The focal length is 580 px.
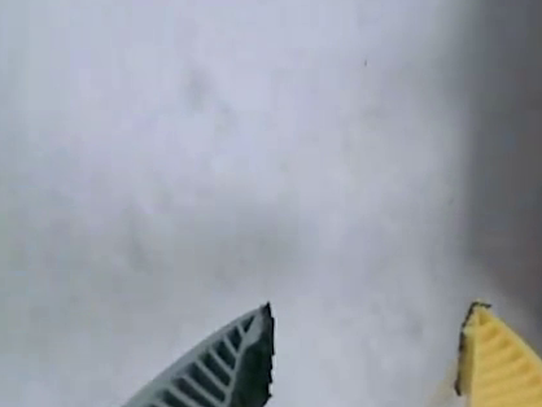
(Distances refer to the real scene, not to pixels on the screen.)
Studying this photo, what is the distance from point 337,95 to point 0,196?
117mm

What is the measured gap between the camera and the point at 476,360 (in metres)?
0.11

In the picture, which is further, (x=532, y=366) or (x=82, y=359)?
(x=82, y=359)

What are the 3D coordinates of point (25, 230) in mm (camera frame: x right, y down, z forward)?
(-80, 9, 199)

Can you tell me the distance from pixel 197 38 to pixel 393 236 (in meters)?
0.10

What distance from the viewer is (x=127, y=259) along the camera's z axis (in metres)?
0.19

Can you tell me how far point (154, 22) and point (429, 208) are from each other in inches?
4.48

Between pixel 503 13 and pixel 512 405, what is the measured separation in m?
0.15

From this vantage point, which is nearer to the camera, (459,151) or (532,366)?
(532,366)

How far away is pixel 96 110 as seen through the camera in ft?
0.68

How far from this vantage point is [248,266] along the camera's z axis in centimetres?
19.1

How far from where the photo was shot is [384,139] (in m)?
0.20

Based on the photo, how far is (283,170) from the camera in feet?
0.64

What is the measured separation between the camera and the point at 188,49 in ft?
0.68

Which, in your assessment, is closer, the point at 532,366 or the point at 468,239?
the point at 532,366

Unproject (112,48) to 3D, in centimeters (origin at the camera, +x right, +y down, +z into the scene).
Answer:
(-5.4, -5.3, 21.0)

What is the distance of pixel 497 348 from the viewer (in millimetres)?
112

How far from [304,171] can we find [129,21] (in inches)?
3.17

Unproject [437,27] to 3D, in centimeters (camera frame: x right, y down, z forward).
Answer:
(5.8, -6.1, 20.2)

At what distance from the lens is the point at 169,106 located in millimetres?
204

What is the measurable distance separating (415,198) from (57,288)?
12.0cm
